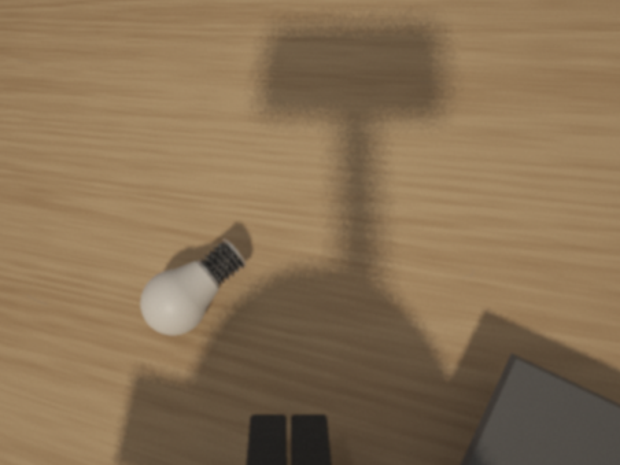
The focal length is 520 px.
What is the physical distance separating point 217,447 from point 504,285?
9.6 cm

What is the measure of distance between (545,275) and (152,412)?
0.124m

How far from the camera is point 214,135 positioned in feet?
0.697

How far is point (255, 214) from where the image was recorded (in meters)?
0.187

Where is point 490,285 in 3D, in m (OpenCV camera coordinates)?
(0.054, 0.016, 0.159)

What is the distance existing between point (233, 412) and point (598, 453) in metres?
0.091

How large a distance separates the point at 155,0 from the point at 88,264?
16.0 cm

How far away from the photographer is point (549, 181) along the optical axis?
0.175 meters

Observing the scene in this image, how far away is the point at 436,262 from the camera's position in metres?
0.166

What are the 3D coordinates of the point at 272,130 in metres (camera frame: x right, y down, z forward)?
(-0.015, -0.041, 0.208)

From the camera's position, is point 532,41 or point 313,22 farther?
point 313,22

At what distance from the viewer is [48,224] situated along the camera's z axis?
20.2 cm

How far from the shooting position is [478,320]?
0.505 ft

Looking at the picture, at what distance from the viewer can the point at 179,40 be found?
0.825ft

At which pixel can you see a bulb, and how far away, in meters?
(188, 290), 0.155 meters

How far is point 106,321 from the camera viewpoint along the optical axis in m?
0.174

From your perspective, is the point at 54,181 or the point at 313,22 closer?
the point at 54,181

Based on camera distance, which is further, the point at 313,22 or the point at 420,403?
the point at 313,22
